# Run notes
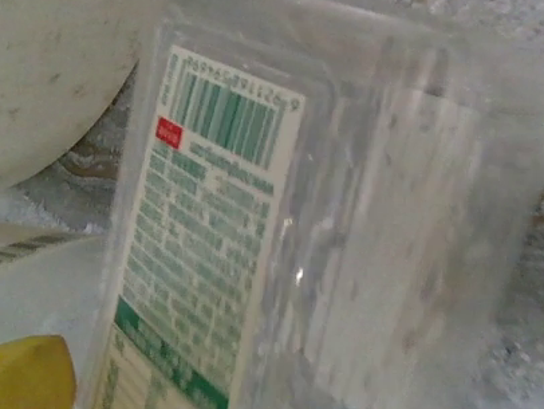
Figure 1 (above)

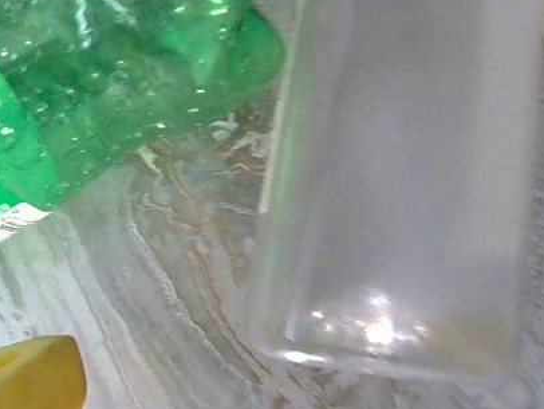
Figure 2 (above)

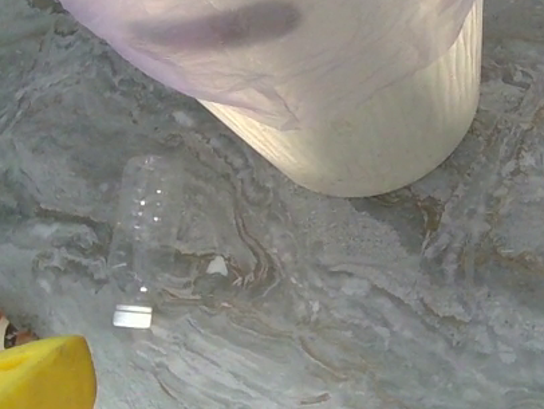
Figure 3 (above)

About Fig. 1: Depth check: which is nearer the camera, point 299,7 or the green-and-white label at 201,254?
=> The green-and-white label at 201,254.
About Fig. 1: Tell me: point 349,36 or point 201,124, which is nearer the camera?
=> Point 201,124.
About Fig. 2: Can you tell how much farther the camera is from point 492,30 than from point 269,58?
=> Approx. 47 mm.
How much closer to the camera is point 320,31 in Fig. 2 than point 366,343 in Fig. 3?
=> 258 mm.
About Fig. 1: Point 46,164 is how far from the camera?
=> Approx. 157 mm.
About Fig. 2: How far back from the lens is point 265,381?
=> Approx. 150 mm.
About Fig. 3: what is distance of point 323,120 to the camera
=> Approx. 295 mm.
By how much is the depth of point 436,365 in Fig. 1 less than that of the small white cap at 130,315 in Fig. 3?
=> 358 mm.
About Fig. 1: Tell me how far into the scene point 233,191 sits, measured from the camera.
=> Approx. 67 mm.
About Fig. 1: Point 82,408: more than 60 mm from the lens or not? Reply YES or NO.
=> YES.
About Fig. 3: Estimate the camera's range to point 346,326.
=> Approx. 429 mm.
